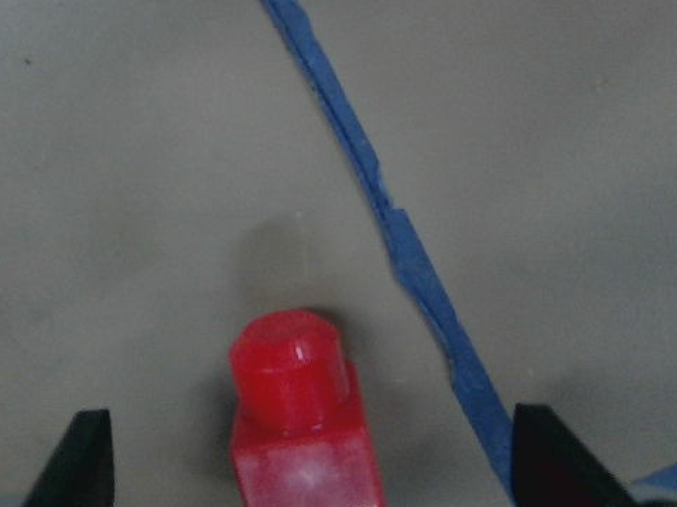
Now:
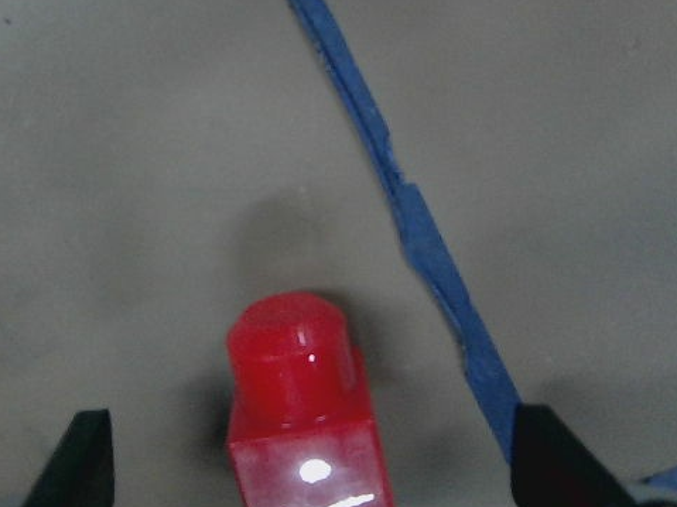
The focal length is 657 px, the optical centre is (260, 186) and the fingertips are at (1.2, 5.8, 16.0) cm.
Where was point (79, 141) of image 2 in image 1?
[92, 171]
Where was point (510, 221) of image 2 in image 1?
[493, 242]
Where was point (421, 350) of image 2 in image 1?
[411, 363]
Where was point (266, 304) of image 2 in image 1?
[266, 320]
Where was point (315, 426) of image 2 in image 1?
[312, 434]
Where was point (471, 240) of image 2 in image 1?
[456, 261]
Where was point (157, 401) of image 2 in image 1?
[163, 412]
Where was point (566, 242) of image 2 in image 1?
[545, 262]
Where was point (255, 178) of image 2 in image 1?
[254, 204]
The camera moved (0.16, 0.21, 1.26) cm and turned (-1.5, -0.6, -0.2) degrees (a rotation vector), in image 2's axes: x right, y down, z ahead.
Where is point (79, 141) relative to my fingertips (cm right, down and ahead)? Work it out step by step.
Same point in image 1: (92, 171)
Lens distortion: small
Without the rotation = (92, 171) rotated by (1.5, 0.6, 0.2) degrees = (99, 153)
Shift in x = 99 - 79 = 20 px
Pixels from centre = 99 - 260 = -161 px
Depth = (focal length * move right - pixels from centre * move ahead) / shift = (657 * 0.16 - (-161) * 1.26) / 20 = (105.12 - (-202.86)) / 20 = 307.98 / 20 = 15.4 cm
Right of the camera = (x - centre x) * depth / focal length = (79 - 260) * 15.4 / 657 = -4.2 cm
Down from the camera = (y - centre y) * depth / focal length = (141 - 186) * 15.4 / 657 = -1.1 cm
From the fingertips = (right, down, depth) - fingertips = (-4.2, -1.1, 15.4) - (1.2, 5.8, 16.0) = (-5.4, -6.9, -0.6) cm
Is that point where the fingertips would close? no
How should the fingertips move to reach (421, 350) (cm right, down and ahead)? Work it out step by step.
Same point in image 1: (411, 363)
Lens distortion: small
Without the rotation = (411, 363) rotated by (1.5, 0.6, 0.2) degrees = (417, 346)
Shift in x = 417 - 421 = -4 px, too small to triangulate
Estimated depth ~ 16.1 cm
Right of the camera = (x - centre x) * depth / focal length = (421 - 260) * 16.1 / 657 = 3.9 cm
Down from the camera = (y - centre y) * depth / focal length = (350 - 186) * 16.1 / 657 = 4.0 cm
From the fingertips = (right, down, depth) - fingertips = (3.9, 4.0, 16.1) - (1.2, 5.8, 16.0) = (2.7, -1.8, 0.1) cm
Is that point where the fingertips would close? maybe
